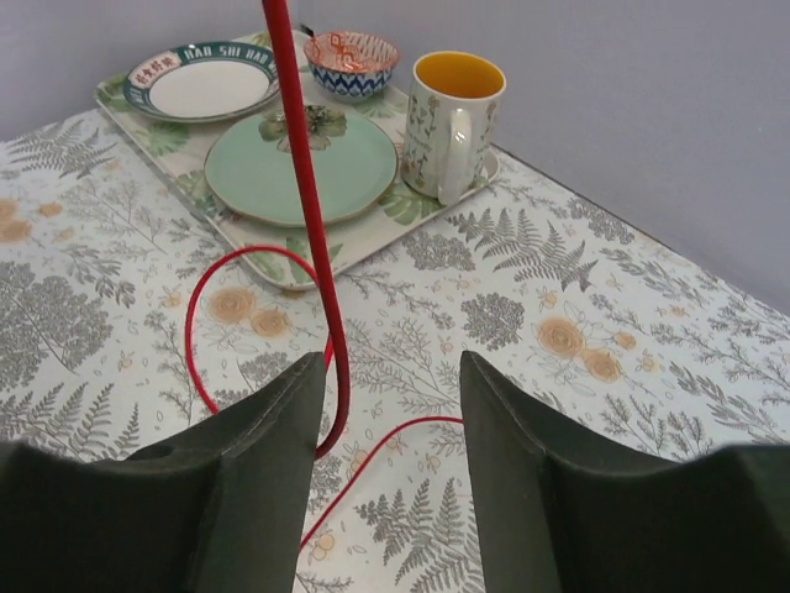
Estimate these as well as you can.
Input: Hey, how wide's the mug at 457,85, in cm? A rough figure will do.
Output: 8
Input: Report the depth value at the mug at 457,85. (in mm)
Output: 486
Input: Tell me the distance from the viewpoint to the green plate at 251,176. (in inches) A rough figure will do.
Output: 20
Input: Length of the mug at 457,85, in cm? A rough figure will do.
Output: 14
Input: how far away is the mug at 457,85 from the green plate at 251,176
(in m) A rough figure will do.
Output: 0.23
